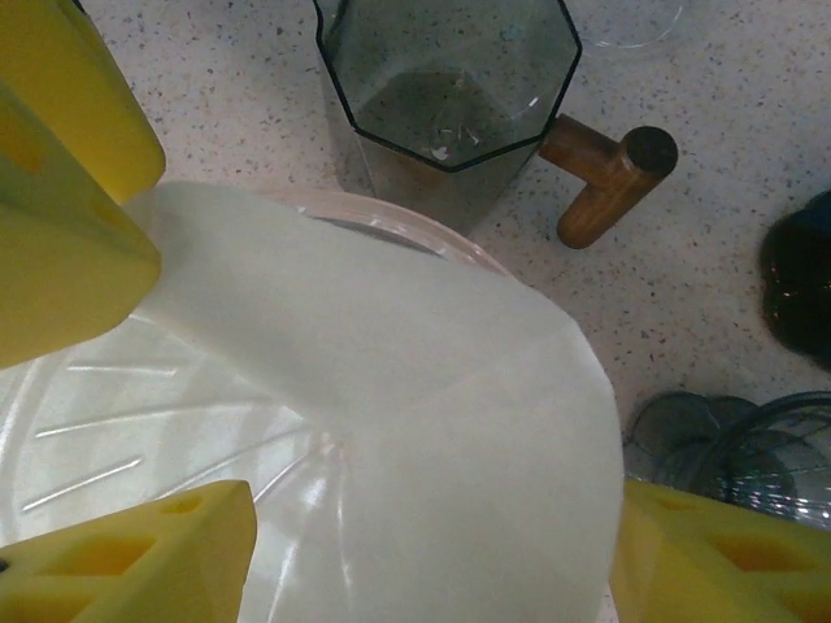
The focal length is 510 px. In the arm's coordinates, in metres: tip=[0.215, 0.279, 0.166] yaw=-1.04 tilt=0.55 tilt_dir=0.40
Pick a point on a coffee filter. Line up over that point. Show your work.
Coffee filter: at (427, 427)
Where the gripper would land: (425, 505)
Gap right in the picture: about -0.001 m
Gap up in the picture: about 0.017 m
Picture right, in the arm's axes = (cos(yaw), sin(yaw)) = (cos(-1.04), sin(-1.04)) = (0.506, -0.862)
Picture up, in the arm's axes = (-sin(yaw), cos(yaw)) = (0.862, 0.506)
Move = gap right * picture right + gap up * picture up = -0.001 * (0.506, -0.862) + 0.017 * (0.862, 0.506) = (0.014, 0.009) m
Goal = tip + move = (0.215, 0.279) + (0.014, 0.009) = (0.229, 0.288) m
Distance to move = sqrt(0.014^2 + 0.009^2) = 0.017 m
Lined up to begin with (within 0.02 m)? 0.017 < 0.02, so yes
